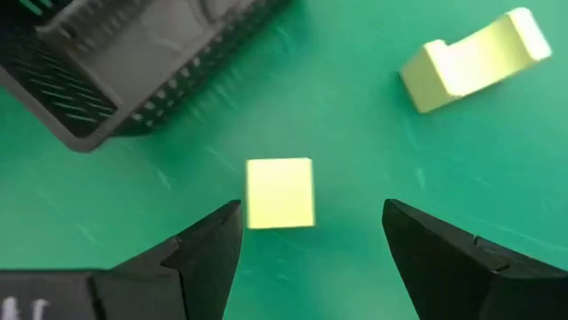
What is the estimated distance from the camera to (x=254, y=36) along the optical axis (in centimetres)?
16.2

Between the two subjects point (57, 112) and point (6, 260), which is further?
point (6, 260)

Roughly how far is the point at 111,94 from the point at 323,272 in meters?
0.15

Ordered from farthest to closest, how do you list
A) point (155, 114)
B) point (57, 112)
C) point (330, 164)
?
point (330, 164) → point (155, 114) → point (57, 112)

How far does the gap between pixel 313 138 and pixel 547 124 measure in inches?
5.57

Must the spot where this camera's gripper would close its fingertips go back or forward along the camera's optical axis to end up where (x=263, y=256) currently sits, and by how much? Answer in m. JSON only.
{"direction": "forward", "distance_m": 0.039}

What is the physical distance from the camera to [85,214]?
0.475ft

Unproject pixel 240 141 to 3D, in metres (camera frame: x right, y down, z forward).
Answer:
(-0.025, -0.011, 0.155)

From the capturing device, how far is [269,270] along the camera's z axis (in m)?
0.15

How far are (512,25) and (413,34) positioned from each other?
48 millimetres

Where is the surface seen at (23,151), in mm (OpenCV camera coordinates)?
(-137, -6, 146)

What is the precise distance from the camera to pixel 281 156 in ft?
0.51

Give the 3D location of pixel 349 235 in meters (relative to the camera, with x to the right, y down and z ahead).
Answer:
(0.033, 0.039, 0.153)

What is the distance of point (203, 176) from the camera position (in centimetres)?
15.1

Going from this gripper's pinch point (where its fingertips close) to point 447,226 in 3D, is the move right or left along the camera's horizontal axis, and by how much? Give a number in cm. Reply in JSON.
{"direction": "right", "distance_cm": 3.5}

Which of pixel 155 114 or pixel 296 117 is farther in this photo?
pixel 296 117

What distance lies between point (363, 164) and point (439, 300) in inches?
3.64

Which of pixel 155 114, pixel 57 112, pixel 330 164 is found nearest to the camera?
pixel 57 112

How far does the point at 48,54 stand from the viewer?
0.14 meters

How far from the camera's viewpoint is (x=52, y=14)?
14.9 cm

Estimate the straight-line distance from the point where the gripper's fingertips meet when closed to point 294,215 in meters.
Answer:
0.02

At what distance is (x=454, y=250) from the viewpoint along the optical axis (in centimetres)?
6.6

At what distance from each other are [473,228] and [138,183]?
0.18 m

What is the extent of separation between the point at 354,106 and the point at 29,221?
18.0cm

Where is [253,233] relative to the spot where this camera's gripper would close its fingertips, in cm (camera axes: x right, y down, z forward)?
(-2.8, 1.8, 4.1)

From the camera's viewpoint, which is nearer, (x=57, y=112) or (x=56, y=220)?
(x=57, y=112)

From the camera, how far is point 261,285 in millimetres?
146
